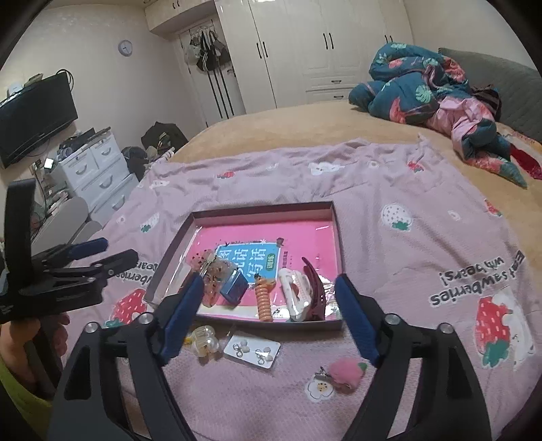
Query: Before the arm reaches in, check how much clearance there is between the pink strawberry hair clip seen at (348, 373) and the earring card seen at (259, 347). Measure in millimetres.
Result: 53
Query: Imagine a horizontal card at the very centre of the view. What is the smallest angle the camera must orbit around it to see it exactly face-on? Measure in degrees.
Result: 50
